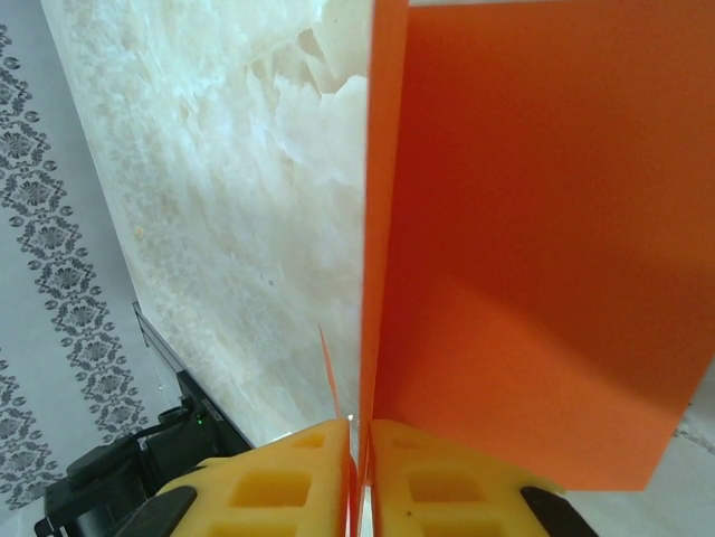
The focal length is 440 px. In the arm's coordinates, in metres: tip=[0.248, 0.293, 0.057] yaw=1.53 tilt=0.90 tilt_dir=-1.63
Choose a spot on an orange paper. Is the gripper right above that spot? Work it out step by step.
Orange paper: pixel (547, 340)
Going straight down, the gripper lands at: (487, 360)
Offset right in the picture ≈ 0.013 m
Offset up in the picture ≈ 0.013 m
Picture right, in the arm's axes = (cos(yaw), sin(yaw)) = (cos(1.53), sin(1.53)) = (0.041, 0.999)
Picture up, in the arm's axes = (-sin(yaw), cos(yaw)) = (-0.999, 0.041)
Move = offset right × picture right + offset up × picture up = 0.013 × (0.041, 0.999) + 0.013 × (-0.999, 0.041) = (-0.012, 0.014) m
Target = tip + move = (0.248, 0.293) + (-0.012, 0.014) = (0.236, 0.307) m
Distance to move = √((-0.012)² + 0.014²) = 0.018 m
Lined up (within 0.02 m)? 0.018 < 0.02, so yes
